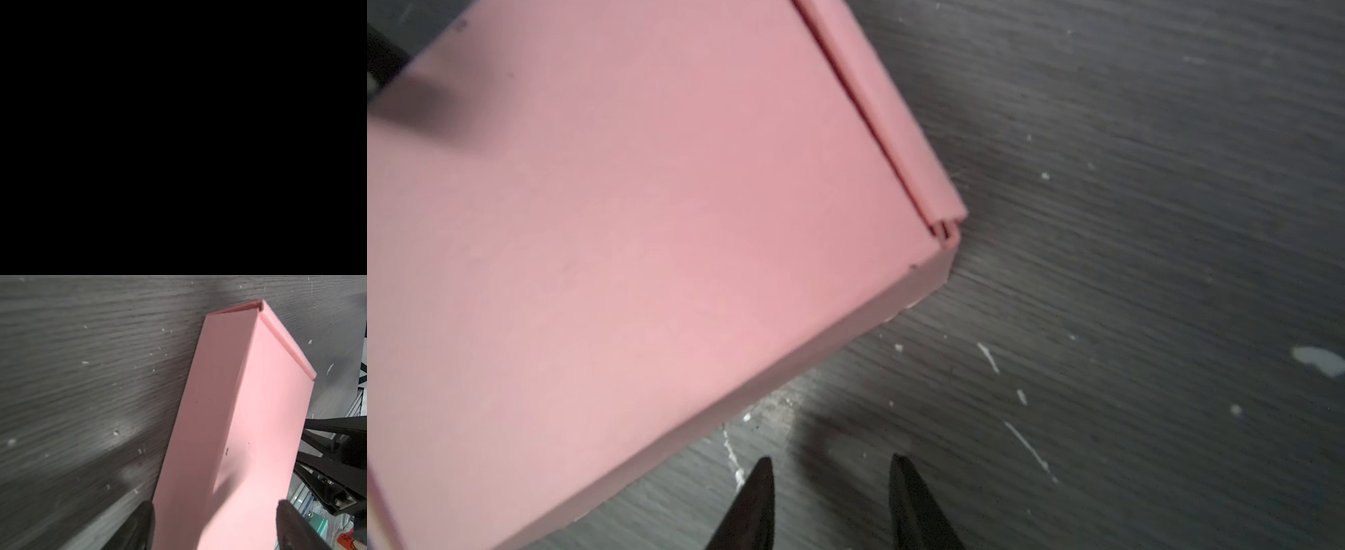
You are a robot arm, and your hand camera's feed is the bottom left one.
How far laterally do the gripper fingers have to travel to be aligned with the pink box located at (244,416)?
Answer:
right: 0.6 inches
